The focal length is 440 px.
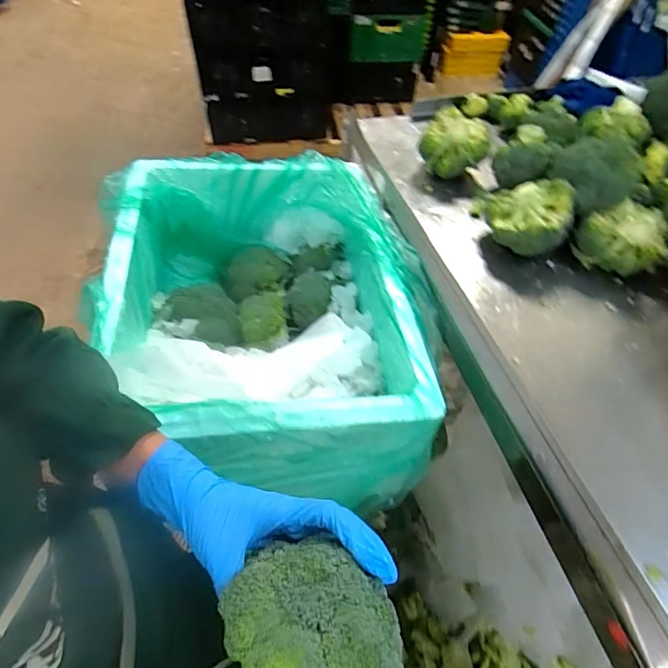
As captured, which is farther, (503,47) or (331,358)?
(503,47)

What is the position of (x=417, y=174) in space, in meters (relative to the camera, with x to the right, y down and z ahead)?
(0.143, -0.275, 0.764)

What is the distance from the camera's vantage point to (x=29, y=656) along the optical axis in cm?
24.2

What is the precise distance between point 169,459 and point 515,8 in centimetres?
185.7

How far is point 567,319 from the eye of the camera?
0.597 m

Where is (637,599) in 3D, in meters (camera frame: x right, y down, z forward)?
(0.259, 0.226, 0.378)

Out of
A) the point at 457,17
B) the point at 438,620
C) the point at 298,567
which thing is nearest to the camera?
the point at 298,567

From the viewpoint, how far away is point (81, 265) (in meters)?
1.728

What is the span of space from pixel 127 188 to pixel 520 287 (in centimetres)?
63.9

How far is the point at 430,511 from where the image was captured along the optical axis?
0.957m

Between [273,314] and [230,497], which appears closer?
[230,497]

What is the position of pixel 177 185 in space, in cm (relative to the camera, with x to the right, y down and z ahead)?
(-25.5, -24.1, 72.0)

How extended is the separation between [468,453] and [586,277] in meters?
0.461

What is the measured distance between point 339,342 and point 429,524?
52.7cm

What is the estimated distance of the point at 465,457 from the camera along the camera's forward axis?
942mm

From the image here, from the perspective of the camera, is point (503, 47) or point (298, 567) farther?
point (503, 47)

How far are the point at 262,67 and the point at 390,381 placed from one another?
1.489 meters

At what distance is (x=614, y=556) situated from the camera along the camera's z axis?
1.309ft

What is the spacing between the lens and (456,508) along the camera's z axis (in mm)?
921

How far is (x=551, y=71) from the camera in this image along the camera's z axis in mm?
1387

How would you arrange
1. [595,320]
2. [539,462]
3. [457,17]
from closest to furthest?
[539,462]
[595,320]
[457,17]

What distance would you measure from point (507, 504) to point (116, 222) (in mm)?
851

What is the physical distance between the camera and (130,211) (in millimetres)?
684
